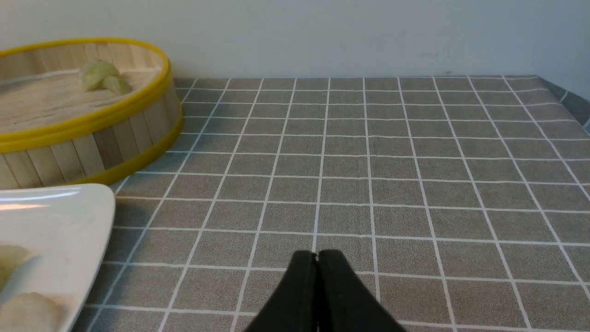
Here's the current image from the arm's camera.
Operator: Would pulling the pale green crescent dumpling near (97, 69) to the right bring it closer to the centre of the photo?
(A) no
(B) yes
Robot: B
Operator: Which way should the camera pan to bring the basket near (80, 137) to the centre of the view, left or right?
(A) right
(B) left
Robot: B
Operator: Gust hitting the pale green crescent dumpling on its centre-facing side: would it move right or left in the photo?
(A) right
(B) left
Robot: B
